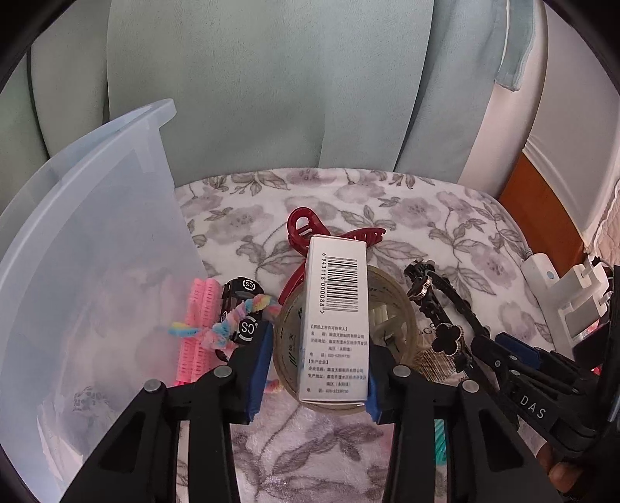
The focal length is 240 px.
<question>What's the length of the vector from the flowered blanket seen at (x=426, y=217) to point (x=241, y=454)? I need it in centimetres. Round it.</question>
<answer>32 centimetres.</answer>
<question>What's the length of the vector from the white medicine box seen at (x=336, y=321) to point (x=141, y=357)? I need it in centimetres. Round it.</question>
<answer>12 centimetres.</answer>
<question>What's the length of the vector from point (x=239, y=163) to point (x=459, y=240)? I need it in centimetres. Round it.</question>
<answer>31 centimetres.</answer>
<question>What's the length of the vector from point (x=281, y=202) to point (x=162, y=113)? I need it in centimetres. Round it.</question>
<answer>20 centimetres.</answer>
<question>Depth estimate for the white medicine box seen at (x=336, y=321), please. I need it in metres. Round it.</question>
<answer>0.09 metres.</answer>
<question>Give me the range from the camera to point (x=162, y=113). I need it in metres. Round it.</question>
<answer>0.09 metres.</answer>
